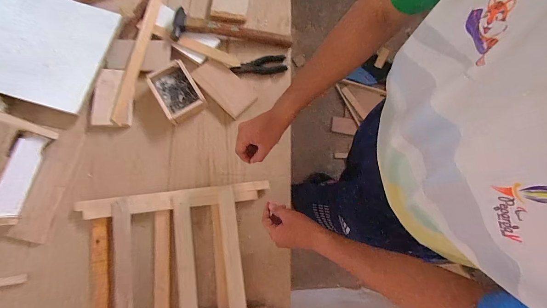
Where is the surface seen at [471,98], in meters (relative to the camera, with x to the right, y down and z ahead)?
(0.169, -0.047, 0.225)

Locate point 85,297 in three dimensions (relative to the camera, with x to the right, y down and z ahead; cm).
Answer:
(-39.9, 30.5, 56.2)

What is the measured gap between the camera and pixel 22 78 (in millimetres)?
641

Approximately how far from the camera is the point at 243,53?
26.95 inches

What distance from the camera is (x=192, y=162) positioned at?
640 millimetres

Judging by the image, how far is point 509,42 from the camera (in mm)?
191

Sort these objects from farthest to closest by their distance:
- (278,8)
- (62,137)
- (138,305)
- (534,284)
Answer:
(278,8) > (62,137) > (138,305) > (534,284)

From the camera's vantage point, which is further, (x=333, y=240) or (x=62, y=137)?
(x=62, y=137)

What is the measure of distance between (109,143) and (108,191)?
11.7 cm

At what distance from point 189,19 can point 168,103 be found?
226mm

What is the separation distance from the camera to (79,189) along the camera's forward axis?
0.613m

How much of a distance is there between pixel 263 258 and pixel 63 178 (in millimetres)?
501

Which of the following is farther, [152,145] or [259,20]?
[259,20]

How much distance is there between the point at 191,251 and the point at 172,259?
1.69 inches

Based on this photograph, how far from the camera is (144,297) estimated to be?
56.0 cm

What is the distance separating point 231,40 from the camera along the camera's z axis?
68.7 cm

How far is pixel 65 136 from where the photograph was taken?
63.6 cm

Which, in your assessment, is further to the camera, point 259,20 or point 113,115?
point 259,20

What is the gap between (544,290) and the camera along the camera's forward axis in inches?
7.59

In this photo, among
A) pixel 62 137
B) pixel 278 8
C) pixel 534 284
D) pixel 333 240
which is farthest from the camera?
pixel 278 8

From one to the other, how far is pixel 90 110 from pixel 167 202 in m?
0.309

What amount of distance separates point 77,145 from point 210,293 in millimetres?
470

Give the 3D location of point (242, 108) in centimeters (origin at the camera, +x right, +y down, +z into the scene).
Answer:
(-7.7, -11.3, 66.3)
